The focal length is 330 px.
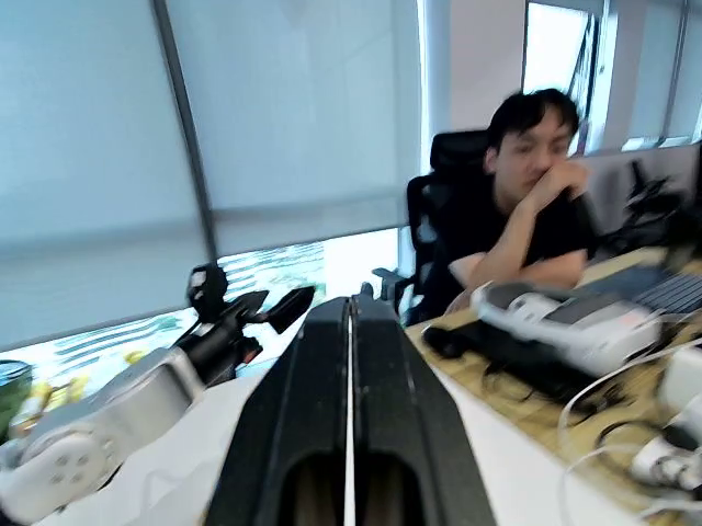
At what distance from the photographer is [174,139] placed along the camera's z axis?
1.239 meters

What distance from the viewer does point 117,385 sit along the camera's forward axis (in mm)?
261

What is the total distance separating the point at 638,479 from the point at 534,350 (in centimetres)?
25.7

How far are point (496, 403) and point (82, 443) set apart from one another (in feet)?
1.692

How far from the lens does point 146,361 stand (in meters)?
0.280

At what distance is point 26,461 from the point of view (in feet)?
0.689

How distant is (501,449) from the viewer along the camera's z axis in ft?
1.435

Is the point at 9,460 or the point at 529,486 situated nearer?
the point at 9,460

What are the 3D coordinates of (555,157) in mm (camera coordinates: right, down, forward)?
(484, -298, 790)

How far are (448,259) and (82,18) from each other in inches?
53.53

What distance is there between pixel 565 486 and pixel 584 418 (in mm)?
140

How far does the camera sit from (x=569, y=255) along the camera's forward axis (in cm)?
91.9

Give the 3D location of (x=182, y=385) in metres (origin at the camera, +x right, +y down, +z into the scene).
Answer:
(-0.141, 0.086, 0.279)

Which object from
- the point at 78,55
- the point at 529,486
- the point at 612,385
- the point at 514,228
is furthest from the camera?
the point at 78,55

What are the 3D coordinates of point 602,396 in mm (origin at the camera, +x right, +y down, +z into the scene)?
(389, 175, 514)

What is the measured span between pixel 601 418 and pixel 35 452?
0.638 m

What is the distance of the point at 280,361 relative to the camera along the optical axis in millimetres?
68

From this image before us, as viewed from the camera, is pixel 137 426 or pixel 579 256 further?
pixel 579 256

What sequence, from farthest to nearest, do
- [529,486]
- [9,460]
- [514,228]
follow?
[514,228], [529,486], [9,460]

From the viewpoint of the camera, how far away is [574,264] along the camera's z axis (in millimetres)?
906

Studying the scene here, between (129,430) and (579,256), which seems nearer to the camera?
(129,430)

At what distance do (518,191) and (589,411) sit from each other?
0.548 metres

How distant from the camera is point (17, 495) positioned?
20.2cm
